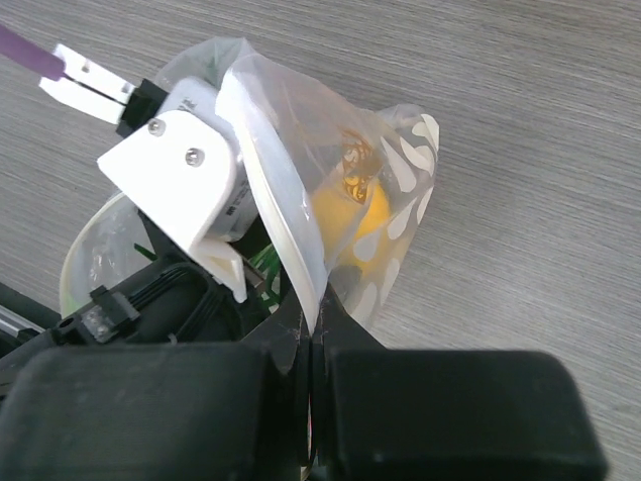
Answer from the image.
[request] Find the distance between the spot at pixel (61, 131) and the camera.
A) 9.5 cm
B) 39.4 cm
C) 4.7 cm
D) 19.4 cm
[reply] B)
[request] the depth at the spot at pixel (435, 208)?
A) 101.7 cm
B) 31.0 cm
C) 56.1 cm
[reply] B)
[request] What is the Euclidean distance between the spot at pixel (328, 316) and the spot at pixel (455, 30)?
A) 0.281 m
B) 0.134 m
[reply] A)
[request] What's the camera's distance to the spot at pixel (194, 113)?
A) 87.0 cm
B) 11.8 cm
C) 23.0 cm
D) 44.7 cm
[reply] B)
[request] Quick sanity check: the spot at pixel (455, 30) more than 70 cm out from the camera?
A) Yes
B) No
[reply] B)
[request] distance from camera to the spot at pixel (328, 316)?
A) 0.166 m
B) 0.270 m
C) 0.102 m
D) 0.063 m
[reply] C)
